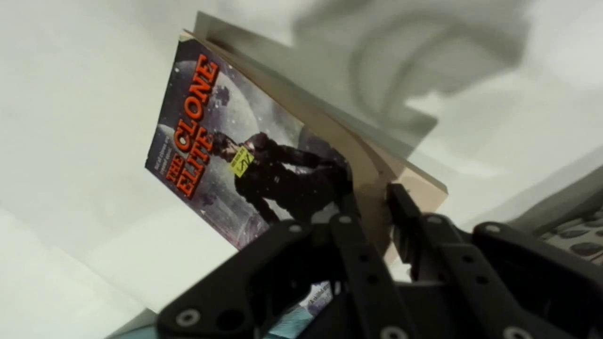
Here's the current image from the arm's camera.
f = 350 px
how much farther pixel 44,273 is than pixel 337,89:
124 mm
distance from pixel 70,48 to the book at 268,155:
159 mm
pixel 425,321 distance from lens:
83 mm
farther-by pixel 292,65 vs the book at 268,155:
46 mm
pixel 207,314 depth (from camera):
83 mm
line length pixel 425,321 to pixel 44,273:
408 mm
